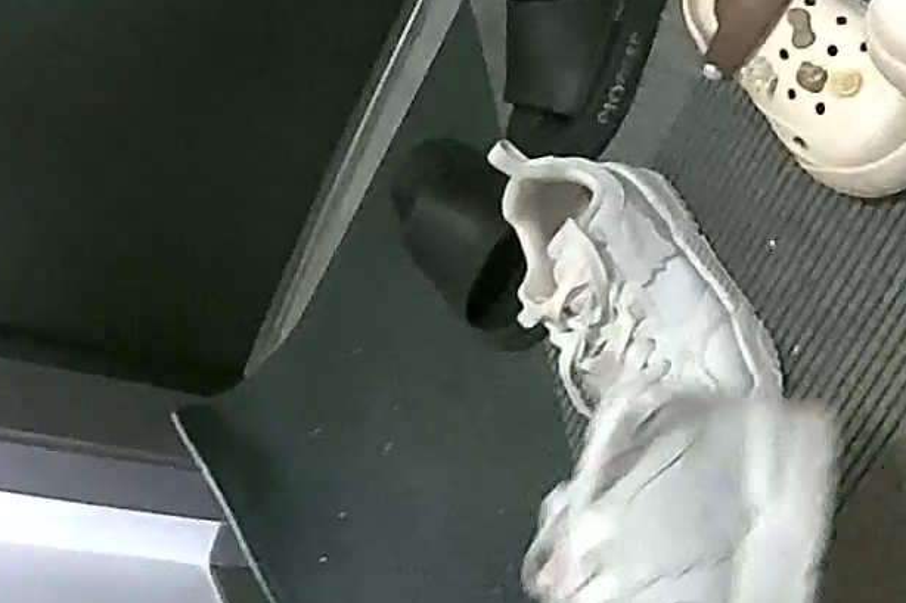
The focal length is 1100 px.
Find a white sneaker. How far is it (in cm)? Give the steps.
Pixel: (632, 297)
Edges: (542, 328), (699, 231)
Size in pixels = sqrt((699 - 542)**2 + (328 - 231)**2) = 185 px
Real size ~ 12.3 cm
Depth = focal length * real size / size in pixels = 1100 * 12.3 / 185 = 73.1 cm
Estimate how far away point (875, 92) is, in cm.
58.5
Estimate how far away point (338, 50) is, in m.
1.155
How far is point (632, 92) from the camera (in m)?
0.848
